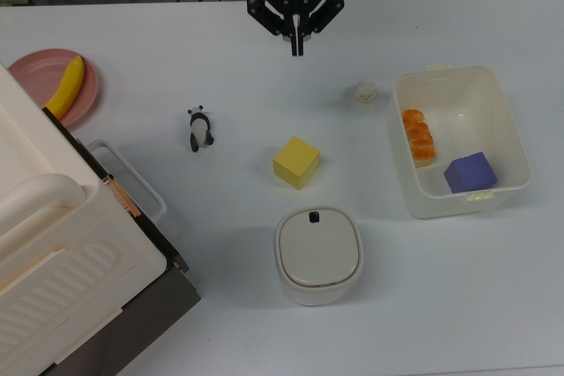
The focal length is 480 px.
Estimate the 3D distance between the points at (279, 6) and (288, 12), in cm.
1.4
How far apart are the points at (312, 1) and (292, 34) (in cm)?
6.0
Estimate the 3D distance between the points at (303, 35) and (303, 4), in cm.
5.9
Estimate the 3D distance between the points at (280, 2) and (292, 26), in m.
0.05
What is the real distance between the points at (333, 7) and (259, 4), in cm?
9.6
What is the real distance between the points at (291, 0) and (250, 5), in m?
0.05
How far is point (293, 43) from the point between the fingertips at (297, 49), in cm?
2.7
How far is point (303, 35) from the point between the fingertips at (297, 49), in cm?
4.2
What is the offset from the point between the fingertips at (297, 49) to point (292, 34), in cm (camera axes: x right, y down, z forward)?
-0.6, -0.9, -4.3
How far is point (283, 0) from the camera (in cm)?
60.9
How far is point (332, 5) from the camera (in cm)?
63.1
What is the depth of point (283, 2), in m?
0.61
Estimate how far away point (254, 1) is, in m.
0.62
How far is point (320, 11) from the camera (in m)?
0.66
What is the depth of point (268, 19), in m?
0.64
